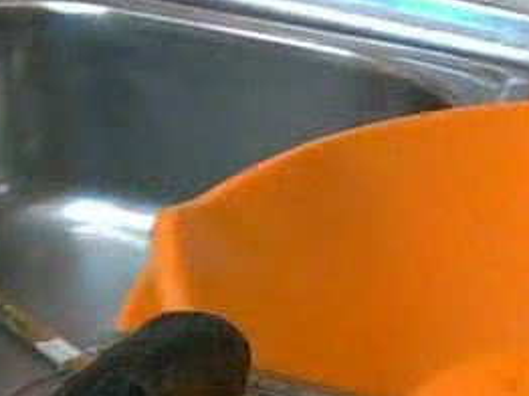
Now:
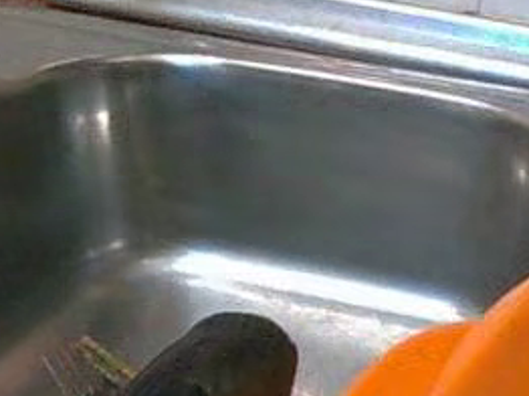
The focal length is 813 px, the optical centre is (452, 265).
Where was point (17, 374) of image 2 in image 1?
out of view
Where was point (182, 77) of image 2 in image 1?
[66, 24]
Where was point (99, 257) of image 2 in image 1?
out of view
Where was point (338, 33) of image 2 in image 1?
out of view
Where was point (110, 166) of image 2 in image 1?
out of view
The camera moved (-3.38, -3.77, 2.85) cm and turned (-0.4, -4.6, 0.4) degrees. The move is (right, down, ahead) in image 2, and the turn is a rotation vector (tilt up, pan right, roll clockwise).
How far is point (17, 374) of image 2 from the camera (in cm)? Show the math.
Same point in image 1: out of view, so can't triangulate
Depth by eye ≈ 43.9 cm
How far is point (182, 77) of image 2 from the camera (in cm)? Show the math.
Same point in image 1: (66, 24)
Lens distortion: small
Corrected for the turn = (66, 24) rotated by (0.4, 4.6, -0.4) degrees = (141, 28)
Parallax in y = 28 − 77 = -49 px
Pixels from centre = 28 − 265 = -237 px
Depth = (focal length × move down − pixels from centre × move ahead) / parallax = (813 × (-3.77) − (-237) × 2.85) / (-49) = (-3065.01 − (-675.45)) / (-49) = -2389.56 / (-49) = 48.8 cm
